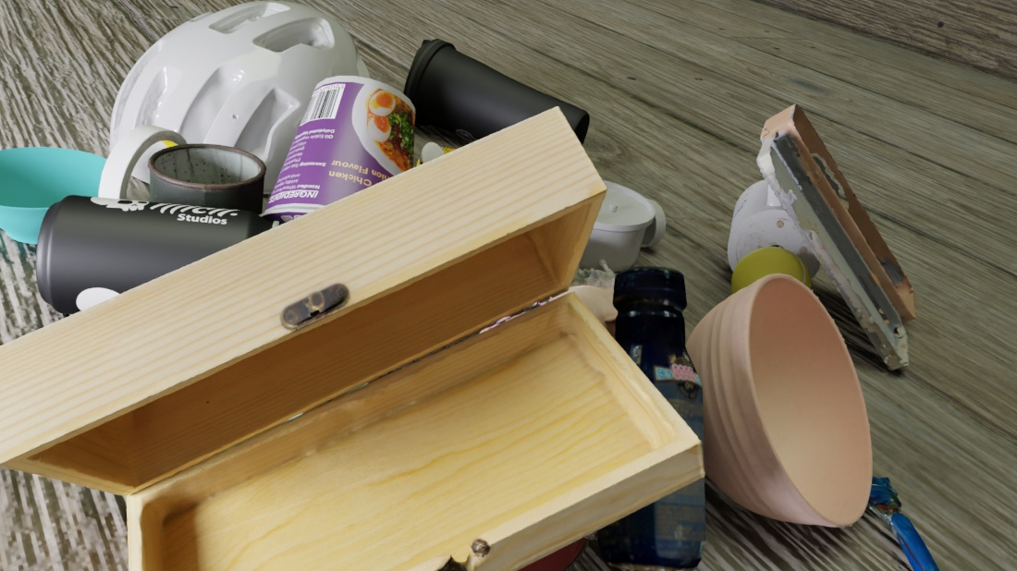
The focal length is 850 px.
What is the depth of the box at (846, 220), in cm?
73.0
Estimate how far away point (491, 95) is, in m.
0.964
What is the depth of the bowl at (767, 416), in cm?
51.7
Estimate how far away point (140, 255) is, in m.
0.541
